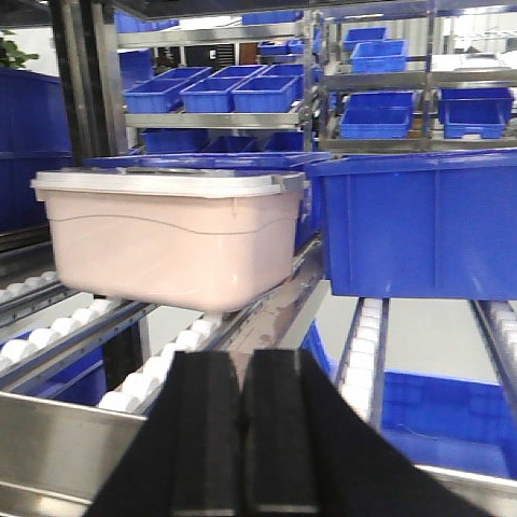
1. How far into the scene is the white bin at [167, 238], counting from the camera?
About 23.0 inches
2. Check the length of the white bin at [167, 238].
About 11.8 inches
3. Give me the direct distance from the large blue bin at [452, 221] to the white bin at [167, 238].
About 13.2 inches
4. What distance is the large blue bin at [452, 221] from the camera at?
About 24.9 inches
